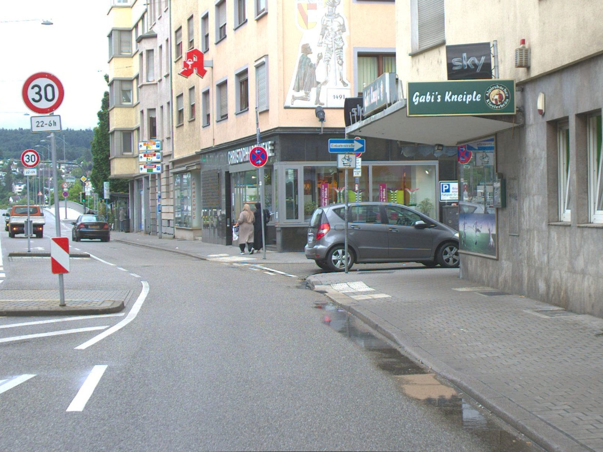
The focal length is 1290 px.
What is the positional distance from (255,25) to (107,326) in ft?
97.7

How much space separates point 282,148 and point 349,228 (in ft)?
36.9

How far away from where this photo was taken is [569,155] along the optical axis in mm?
17546

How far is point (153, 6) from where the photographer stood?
3003 inches

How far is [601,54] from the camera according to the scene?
15.3 meters

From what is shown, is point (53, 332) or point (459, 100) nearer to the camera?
point (53, 332)

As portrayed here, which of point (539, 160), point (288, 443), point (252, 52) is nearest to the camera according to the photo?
point (288, 443)

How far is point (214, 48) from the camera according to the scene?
5427 centimetres

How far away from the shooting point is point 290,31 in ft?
130

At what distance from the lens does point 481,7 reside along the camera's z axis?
68.9 feet

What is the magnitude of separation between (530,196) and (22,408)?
10963mm

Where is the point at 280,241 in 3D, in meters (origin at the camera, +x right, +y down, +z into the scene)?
(-0.67, 0.51, 42.45)

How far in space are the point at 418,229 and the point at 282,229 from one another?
13.1 meters

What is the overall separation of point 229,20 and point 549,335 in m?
37.8

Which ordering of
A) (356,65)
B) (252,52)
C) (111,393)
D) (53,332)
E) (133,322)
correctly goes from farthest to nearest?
(252,52), (356,65), (133,322), (53,332), (111,393)

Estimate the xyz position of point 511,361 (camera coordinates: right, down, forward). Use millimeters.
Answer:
(2047, 1312, 12587)

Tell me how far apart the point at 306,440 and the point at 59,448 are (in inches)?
63.6

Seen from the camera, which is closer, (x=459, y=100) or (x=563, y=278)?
(x=563, y=278)

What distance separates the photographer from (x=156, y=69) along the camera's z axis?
230 feet

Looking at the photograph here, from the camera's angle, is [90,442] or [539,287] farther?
[539,287]

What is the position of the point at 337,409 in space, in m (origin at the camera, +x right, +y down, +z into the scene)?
(0.28, 1.41, 9.98)

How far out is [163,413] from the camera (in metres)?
9.65

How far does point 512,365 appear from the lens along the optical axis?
12235mm
